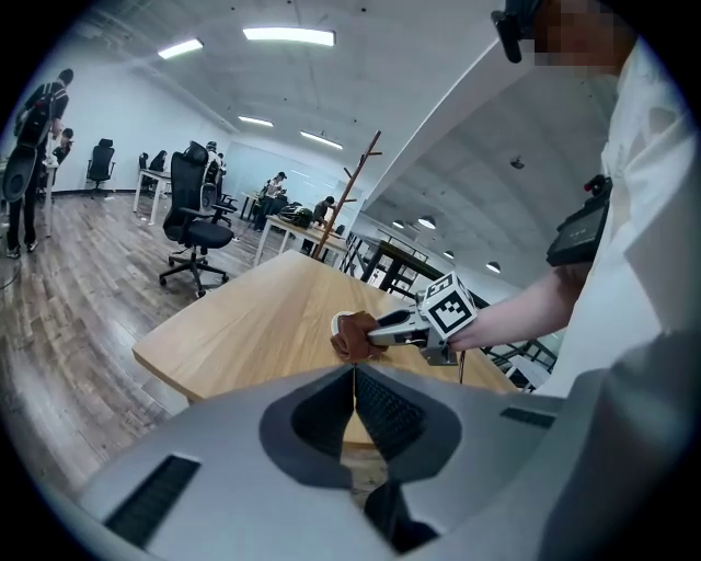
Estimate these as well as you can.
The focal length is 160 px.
From the viewpoint of this photo, the cloth @ (354,334) is 0.283 meters away.
From the lens, pixel (211,259) is about 1.749 meters away.
Seen from the camera, pixel (257,302) lies at a depth of 0.333 meters.
